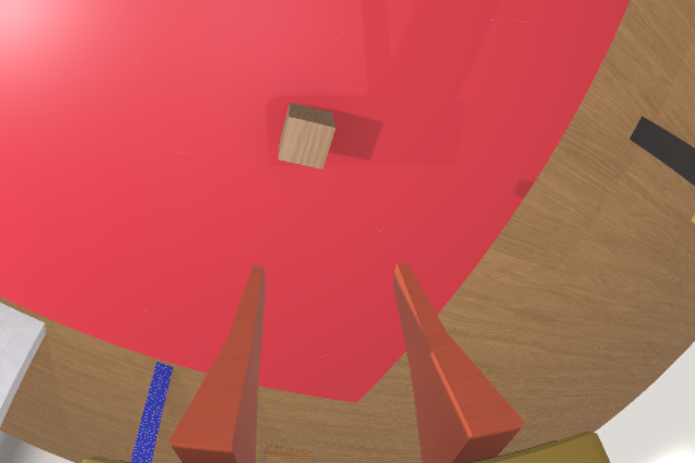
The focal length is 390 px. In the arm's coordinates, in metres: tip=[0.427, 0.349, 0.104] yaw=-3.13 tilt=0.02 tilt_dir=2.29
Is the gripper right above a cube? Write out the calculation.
Cube: at (306, 136)
Spot straight below the gripper: (317, 154)
Error right in the picture ≈ -0.007 m
Error up in the picture ≈ 0.013 m
Picture right, in the arm's axes = (cos(yaw), sin(yaw)) = (cos(-3.13), sin(-3.13)) = (-1.000, -0.012)
Picture up, in the arm's axes = (-sin(yaw), cos(yaw)) = (0.012, -1.000)
Move = error right * picture right + error up * picture up = -0.007 * (-1.000, -0.012) + 0.013 * (0.012, -1.000) = (0.007, -0.013) m
New position = tip + move = (0.427, 0.349) + (0.007, -0.013) = (0.434, 0.336) m
Distance to move = sqrt(0.007^2 + (-0.013)^2) = 0.015 m
Lined up (within 0.02 m)? 0.015 < 0.02, so yes
